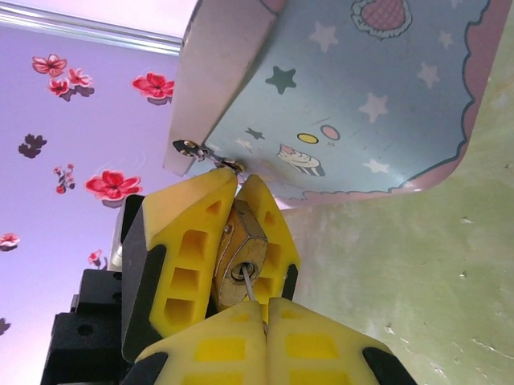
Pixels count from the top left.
Estimate how far the keyhole near column 239, row 273 sits to the left or right of the gripper tips.
Left by 0.008 metres
Say whether the padlock near column 239, row 253 is less than 0.04 metres from the pincer tips.
[1] No
[2] Yes
2
Find how much the keyhole near column 239, row 273 is above or below the end effector axis, per the wrist camera.
Up by 0.003 metres
